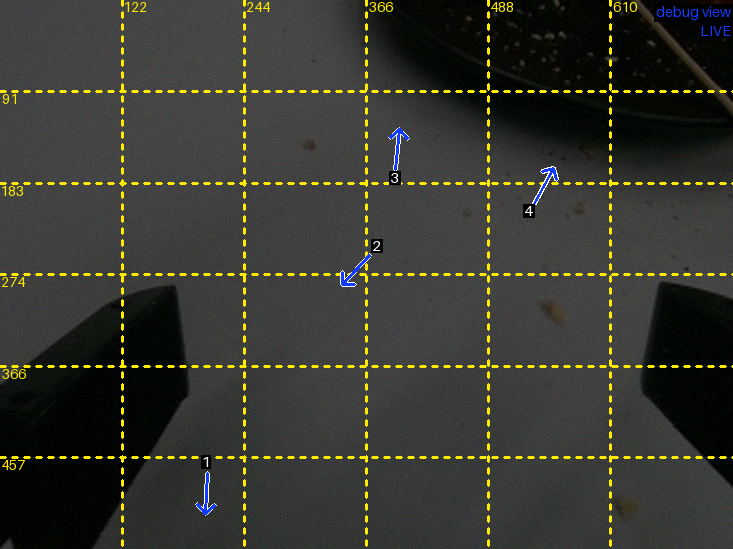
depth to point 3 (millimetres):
174
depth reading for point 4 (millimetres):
170
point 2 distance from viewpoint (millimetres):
136
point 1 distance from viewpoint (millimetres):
102
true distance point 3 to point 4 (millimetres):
54
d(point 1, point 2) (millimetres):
64
